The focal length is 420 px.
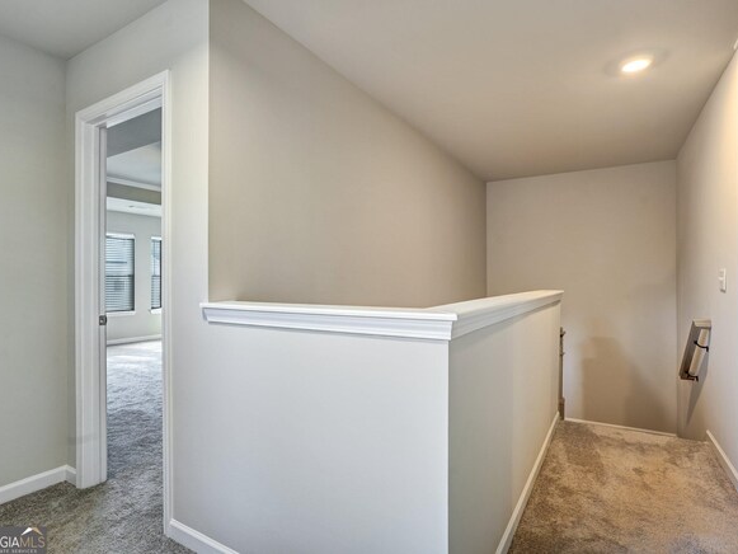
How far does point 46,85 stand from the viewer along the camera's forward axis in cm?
233

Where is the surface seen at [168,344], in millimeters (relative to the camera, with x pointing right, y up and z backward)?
(-886, -300, -1868)

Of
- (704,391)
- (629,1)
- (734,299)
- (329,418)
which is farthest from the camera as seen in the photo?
(704,391)

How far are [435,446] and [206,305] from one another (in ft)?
3.43

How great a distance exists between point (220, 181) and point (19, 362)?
1.57m

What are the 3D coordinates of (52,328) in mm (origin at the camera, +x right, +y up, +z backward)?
(-1775, -289, -2377)

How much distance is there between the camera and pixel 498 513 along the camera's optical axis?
64.1 inches

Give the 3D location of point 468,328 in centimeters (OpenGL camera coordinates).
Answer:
(29, -15, -122)

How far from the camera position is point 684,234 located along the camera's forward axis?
3922mm

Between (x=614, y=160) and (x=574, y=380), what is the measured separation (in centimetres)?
250

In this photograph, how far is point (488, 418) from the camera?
1472 millimetres

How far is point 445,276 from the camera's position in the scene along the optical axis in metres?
4.09

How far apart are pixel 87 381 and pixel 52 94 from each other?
1607 millimetres

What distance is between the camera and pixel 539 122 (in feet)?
11.0

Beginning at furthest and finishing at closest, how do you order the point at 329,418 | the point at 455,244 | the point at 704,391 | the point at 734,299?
the point at 455,244
the point at 704,391
the point at 734,299
the point at 329,418

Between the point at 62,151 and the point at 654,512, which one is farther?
the point at 62,151

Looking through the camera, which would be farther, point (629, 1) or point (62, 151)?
point (62, 151)

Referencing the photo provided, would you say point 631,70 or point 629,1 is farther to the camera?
point 631,70

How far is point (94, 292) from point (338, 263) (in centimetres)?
136

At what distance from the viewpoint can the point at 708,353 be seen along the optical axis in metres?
2.85

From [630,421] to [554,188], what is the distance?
9.05 ft

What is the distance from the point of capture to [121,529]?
6.33 ft

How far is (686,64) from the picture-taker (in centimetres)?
245
